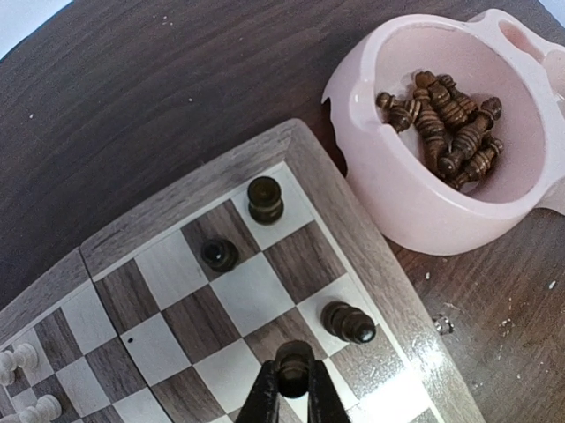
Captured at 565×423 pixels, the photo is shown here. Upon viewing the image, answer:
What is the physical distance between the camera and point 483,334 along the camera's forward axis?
0.527 ft

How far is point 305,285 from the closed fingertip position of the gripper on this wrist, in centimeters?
5.1

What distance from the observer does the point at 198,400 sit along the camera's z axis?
12.5 cm

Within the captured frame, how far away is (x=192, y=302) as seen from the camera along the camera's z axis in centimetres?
13.5

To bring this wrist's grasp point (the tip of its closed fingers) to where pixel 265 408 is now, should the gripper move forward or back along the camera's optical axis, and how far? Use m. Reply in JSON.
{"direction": "back", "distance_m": 0.028}

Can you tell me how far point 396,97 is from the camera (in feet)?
0.60

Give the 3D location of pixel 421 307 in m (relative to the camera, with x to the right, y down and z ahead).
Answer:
(0.068, 0.046, 0.139)

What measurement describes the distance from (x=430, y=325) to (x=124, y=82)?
10.20 inches

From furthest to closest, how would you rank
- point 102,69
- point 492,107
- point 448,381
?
point 102,69 > point 492,107 > point 448,381

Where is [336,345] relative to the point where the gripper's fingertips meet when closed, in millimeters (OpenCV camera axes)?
(21, 8, 41)

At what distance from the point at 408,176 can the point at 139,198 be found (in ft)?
0.50

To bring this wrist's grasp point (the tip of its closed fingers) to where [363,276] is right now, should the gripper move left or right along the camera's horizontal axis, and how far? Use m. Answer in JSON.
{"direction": "right", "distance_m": 0.035}

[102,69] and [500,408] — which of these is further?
[102,69]

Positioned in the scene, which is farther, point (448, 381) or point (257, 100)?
point (257, 100)

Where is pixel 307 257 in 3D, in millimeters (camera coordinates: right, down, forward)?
(8, 18, 142)

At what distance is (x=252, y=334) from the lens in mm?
133

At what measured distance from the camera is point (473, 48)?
0.502ft

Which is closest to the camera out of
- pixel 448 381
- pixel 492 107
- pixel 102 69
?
pixel 448 381

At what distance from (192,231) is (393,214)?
102 mm

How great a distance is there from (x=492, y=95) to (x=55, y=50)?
38.1 centimetres

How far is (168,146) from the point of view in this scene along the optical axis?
17.6 centimetres

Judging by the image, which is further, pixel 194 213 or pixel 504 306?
pixel 504 306

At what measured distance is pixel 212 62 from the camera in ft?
0.62

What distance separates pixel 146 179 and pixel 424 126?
17.9 centimetres

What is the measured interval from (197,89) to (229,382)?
18.1 centimetres

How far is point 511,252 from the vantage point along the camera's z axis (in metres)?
0.17

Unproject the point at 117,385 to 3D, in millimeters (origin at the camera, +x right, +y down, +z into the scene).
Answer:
(-92, 88, 123)
